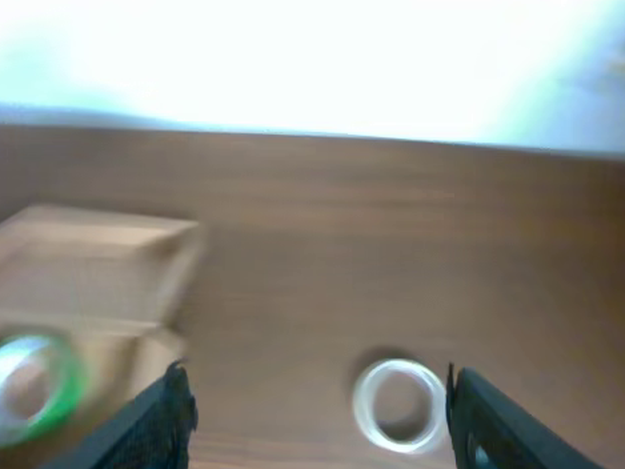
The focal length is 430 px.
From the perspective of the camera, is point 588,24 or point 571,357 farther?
point 571,357

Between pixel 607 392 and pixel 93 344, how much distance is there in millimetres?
588

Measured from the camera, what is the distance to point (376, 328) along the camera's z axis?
0.51 metres

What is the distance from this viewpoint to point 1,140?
573mm

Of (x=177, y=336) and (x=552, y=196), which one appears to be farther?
(x=552, y=196)

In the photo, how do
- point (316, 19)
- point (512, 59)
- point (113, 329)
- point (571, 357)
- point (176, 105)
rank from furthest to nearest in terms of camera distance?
point (176, 105) → point (571, 357) → point (512, 59) → point (316, 19) → point (113, 329)

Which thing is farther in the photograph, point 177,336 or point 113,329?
point 177,336

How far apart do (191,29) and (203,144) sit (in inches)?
6.53

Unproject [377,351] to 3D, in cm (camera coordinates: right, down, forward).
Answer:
(7.5, 13.4, 49.7)

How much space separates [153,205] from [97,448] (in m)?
0.52

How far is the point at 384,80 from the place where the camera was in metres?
0.51

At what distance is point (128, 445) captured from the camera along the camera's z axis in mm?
66

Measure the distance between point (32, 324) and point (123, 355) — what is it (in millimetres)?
100

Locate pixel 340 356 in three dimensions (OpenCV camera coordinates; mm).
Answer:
(32, 139, 493)

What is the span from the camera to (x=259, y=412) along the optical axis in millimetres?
465

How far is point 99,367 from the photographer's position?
47.2 centimetres

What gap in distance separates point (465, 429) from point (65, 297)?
46.4 cm

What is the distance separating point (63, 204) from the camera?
542 mm

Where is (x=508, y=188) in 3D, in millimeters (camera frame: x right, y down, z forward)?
(272, -64, 591)

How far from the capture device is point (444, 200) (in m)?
0.58

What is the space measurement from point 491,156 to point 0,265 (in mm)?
635

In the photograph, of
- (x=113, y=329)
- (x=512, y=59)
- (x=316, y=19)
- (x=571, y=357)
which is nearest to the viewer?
(x=113, y=329)

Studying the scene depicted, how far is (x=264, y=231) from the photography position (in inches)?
21.49
